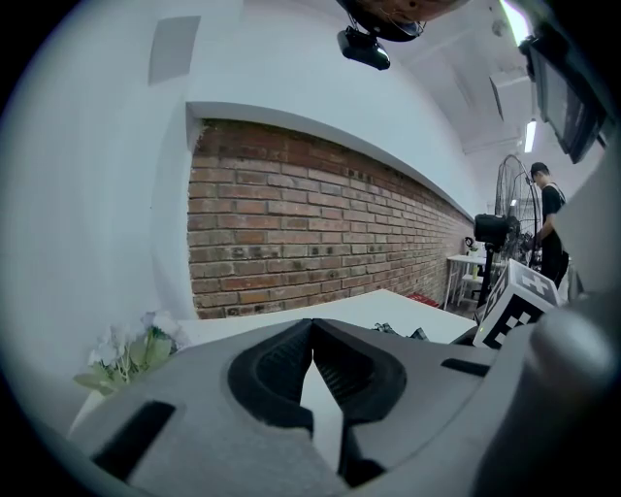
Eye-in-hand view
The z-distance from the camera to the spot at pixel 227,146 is 464mm.
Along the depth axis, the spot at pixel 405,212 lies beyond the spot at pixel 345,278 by 218mm.
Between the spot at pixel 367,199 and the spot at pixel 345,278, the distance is 460mm.
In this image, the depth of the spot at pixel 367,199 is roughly 784mm.
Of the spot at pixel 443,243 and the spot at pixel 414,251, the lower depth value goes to the spot at pixel 414,251.
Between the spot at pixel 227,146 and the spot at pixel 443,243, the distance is 2180mm.
